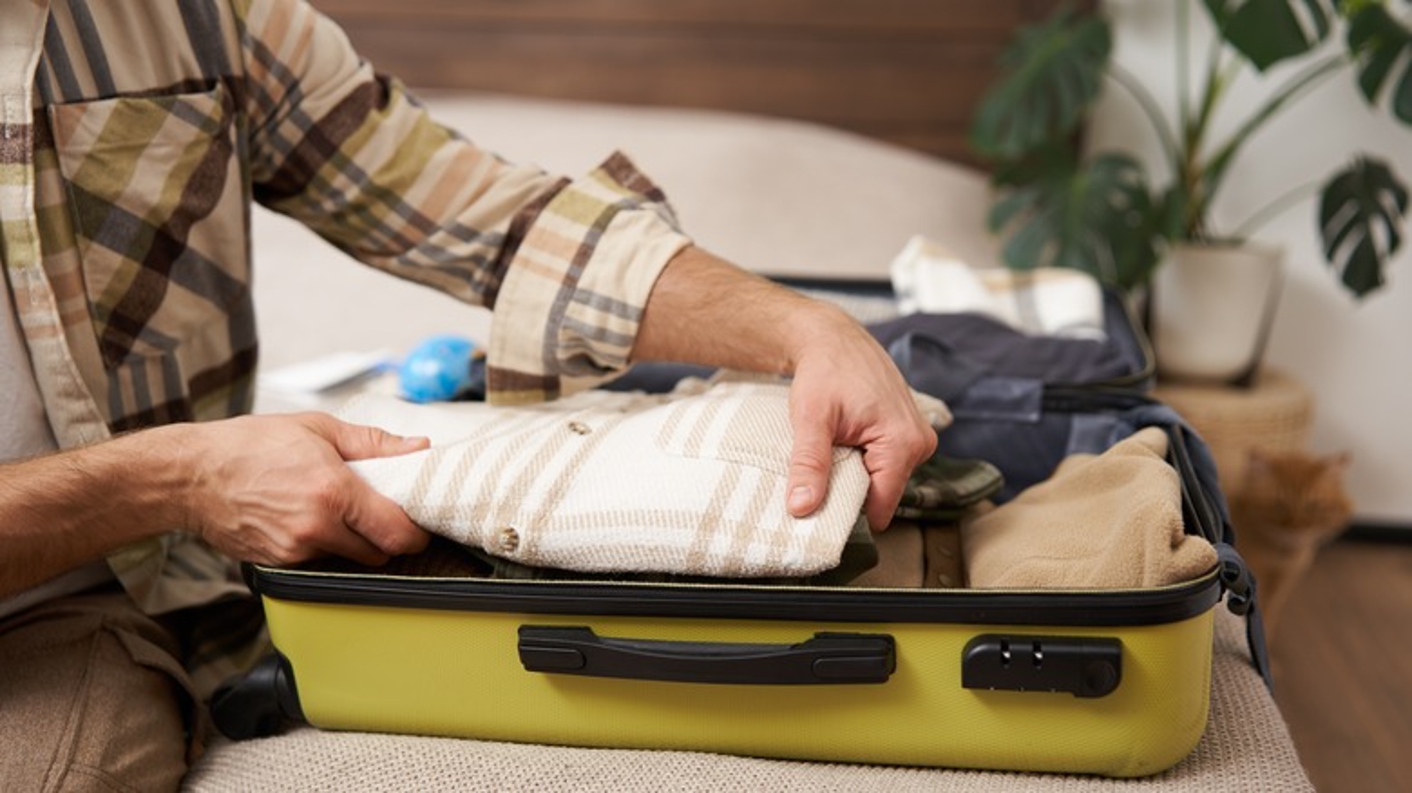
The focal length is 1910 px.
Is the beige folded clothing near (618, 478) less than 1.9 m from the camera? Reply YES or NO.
YES
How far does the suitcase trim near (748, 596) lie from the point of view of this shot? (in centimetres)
104.8 cm
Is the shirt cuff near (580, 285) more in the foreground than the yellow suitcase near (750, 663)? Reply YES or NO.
NO
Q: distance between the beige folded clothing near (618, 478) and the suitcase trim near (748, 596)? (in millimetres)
104 mm
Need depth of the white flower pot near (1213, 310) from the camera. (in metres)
2.230 m
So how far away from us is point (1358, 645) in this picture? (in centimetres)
223.0 cm
